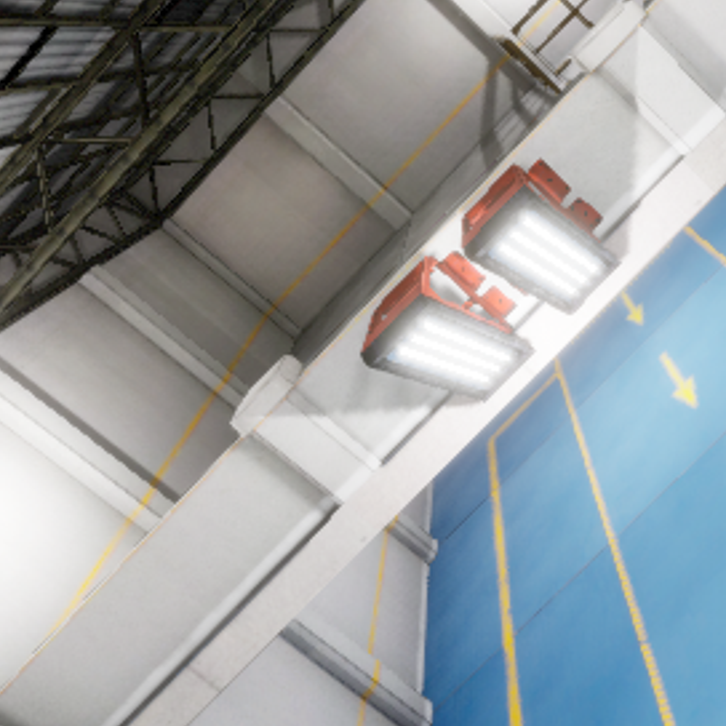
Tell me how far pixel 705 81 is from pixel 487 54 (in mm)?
11872

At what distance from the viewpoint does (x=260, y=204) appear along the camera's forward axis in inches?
742

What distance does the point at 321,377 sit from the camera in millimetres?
7305

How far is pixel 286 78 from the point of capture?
17702 mm

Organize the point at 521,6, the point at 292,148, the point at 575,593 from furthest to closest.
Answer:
1. the point at 292,148
2. the point at 521,6
3. the point at 575,593

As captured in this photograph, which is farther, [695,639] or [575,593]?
[575,593]

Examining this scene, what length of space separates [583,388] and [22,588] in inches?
380

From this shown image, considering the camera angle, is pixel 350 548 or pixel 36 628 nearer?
pixel 350 548

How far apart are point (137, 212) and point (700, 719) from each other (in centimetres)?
1456

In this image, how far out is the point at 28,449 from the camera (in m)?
11.7

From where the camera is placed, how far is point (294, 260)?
19242 millimetres

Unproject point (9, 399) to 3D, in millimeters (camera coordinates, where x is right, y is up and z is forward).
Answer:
(-4309, -301, 11761)

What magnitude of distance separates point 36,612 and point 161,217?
10.7 m

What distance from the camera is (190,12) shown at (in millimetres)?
12287

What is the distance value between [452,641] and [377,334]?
9.26m

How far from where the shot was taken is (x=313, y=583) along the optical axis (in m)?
7.98

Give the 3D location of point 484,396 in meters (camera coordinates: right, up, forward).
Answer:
(1.02, -0.23, 7.04)

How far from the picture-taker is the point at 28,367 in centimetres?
1284

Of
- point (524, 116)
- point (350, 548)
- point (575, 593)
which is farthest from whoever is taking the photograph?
point (524, 116)

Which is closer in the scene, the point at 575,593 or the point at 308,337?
the point at 575,593

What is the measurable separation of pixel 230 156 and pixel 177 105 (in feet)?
26.1

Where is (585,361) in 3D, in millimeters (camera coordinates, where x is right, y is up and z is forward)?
(4433, 90, 16586)

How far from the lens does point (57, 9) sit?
851 centimetres
